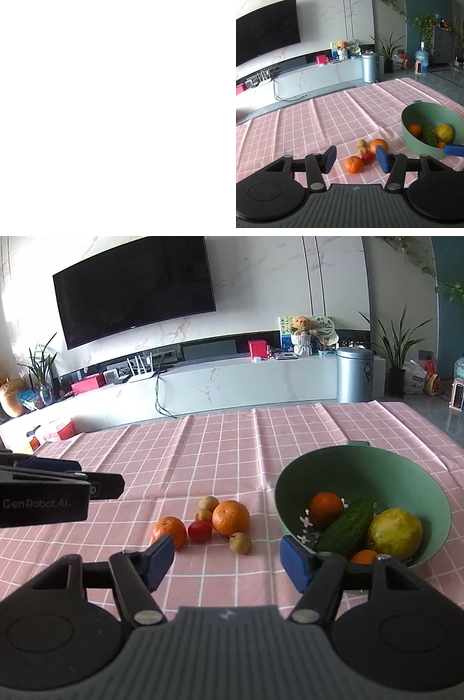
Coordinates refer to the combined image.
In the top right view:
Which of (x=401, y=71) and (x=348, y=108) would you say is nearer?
(x=348, y=108)

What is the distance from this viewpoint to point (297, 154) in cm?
35.5

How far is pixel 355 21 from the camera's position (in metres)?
1.678

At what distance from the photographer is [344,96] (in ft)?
2.033

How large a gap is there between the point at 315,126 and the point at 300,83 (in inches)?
54.36

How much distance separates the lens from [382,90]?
640 mm

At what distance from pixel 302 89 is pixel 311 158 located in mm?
1759

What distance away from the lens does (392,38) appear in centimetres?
205.7

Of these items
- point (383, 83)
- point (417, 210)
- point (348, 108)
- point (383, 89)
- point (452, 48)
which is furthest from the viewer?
point (452, 48)

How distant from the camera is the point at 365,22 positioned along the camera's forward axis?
5.706ft

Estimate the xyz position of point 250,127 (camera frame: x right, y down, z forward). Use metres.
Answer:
(-0.479, 0.060, 0.490)

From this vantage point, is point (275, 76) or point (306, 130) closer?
point (306, 130)

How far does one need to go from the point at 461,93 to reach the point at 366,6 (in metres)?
2.029

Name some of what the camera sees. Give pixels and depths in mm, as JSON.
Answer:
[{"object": "tablecloth", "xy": [320, 123], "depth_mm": 468}, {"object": "green bowl", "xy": [411, 140], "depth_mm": 271}]

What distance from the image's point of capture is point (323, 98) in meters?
0.634

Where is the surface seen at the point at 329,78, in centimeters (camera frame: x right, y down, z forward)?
(-28.8, -50.0, 177.5)

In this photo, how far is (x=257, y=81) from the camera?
154.0 centimetres

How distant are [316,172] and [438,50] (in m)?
3.295
